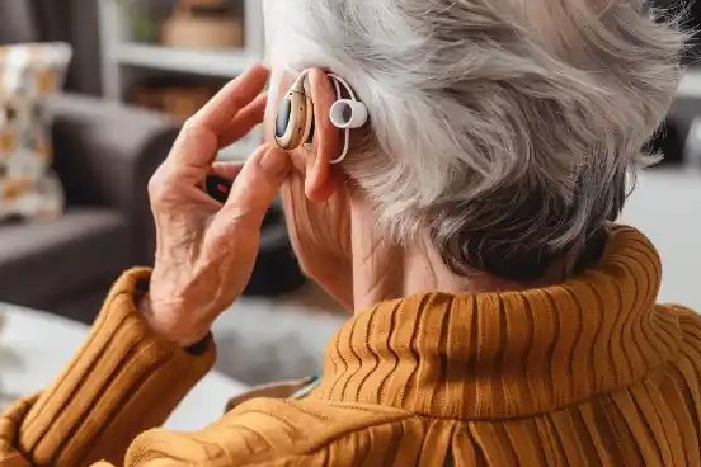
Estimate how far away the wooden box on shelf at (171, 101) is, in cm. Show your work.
Endpoints: (131, 97), (210, 97)
Physical size ≈ 28.5 cm
Size in pixels = 210 − 131 = 79 px
Focal length ≈ 1000 px
Depth = focal length × physical size ÷ size in pixels = 1000 × 28.5 ÷ 79 = 360.8 cm
